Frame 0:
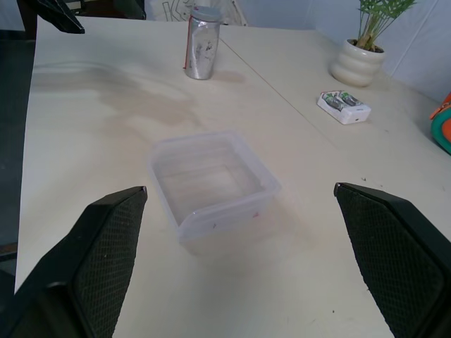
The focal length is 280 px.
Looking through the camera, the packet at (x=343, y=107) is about 508 mm away.
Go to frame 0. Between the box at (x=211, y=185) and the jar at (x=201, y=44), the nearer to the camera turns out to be the box.
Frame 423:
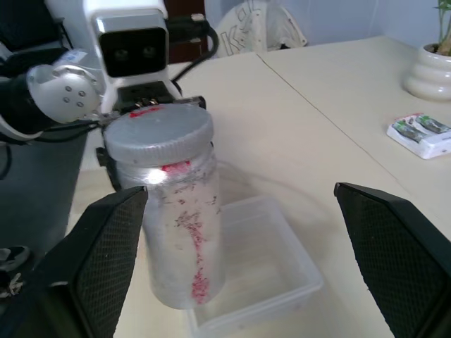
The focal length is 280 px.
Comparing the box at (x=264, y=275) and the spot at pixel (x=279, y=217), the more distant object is the spot at pixel (x=279, y=217).
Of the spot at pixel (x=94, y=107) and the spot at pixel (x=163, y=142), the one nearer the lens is the spot at pixel (x=163, y=142).
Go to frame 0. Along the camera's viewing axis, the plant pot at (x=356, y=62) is 611 mm out.
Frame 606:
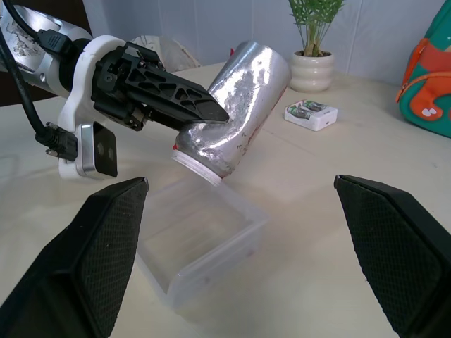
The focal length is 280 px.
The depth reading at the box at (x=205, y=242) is 282 mm.
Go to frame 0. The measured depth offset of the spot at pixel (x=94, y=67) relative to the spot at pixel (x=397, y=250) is 416 mm.
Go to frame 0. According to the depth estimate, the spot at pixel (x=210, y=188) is 319 mm from the camera.
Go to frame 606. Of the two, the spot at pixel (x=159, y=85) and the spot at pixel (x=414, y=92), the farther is the spot at pixel (x=414, y=92).
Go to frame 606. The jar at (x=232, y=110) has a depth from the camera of 200 mm.
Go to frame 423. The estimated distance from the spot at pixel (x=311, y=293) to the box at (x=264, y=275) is 44 mm.
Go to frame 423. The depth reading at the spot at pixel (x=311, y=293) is 240 mm.
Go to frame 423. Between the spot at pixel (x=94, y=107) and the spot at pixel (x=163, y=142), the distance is 205 mm.
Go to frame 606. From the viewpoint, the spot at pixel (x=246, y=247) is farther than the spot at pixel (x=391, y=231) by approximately 191 mm.
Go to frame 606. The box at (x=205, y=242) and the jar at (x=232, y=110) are 145 mm apart.
